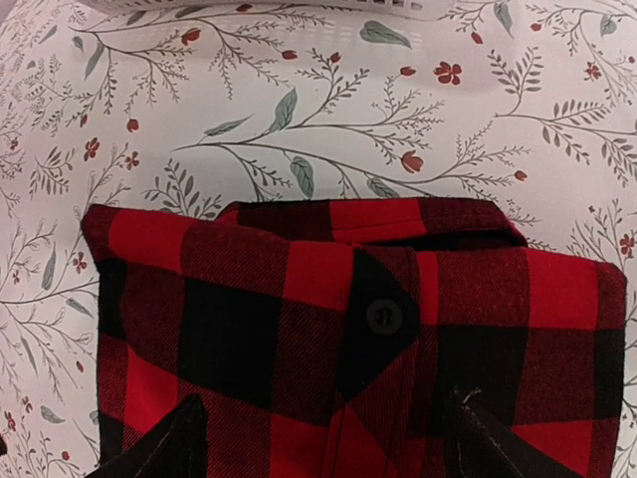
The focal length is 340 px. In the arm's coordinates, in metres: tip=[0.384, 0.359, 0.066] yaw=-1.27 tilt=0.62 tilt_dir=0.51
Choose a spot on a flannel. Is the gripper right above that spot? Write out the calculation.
Flannel: at (299, 329)
Where the gripper would land: (326, 407)
Gap right in the picture ≈ -0.008 m
Gap up in the picture ≈ 0.025 m
Picture right, in the arm's axes = (cos(yaw), sin(yaw)) = (cos(-1.27), sin(-1.27)) = (0.296, -0.955)
Picture up, in the arm's axes = (-sin(yaw), cos(yaw)) = (0.955, 0.296)
Move = gap right * picture right + gap up * picture up = -0.008 * (0.296, -0.955) + 0.025 * (0.955, 0.296) = (0.022, 0.015) m
Target = tip + move = (0.384, 0.359) + (0.022, 0.015) = (0.406, 0.374) m
Distance to move = sqrt(0.022^2 + 0.015^2) = 0.027 m
Lined up (within 0.02 m)? 0.027 >= 0.02, so no
